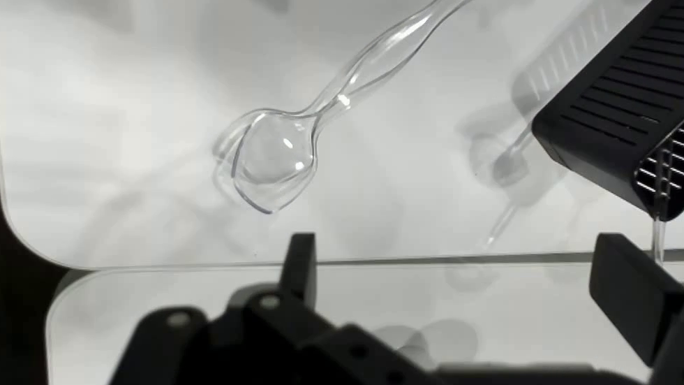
From the viewpoint of this photo, the spot at pixel 570,343 is twenty-two inches away.
The spot at pixel 640,153 appears at a camera distance of twelve inches.
Looking through the camera, the spot at pixel 266,144 is about fourteen inches away.
A straight line from the spot at pixel 32,86 to the spot at pixel 105,246 would be four inches long.
Of the spot at pixel 4,340 and the spot at pixel 337,6, the more distant from the viewpoint is the spot at pixel 4,340.
From the lens, the spot at pixel 105,246 is about fourteen inches away.
